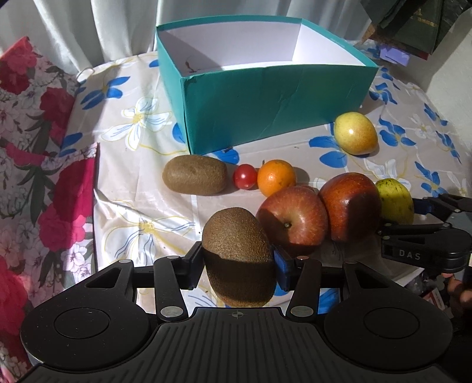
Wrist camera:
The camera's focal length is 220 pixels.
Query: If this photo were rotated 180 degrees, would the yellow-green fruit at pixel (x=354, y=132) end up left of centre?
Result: yes
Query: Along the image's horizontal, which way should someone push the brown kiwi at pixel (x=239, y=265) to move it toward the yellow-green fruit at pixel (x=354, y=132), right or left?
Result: right
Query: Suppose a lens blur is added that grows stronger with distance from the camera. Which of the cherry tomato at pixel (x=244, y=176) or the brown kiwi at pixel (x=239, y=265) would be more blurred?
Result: the cherry tomato
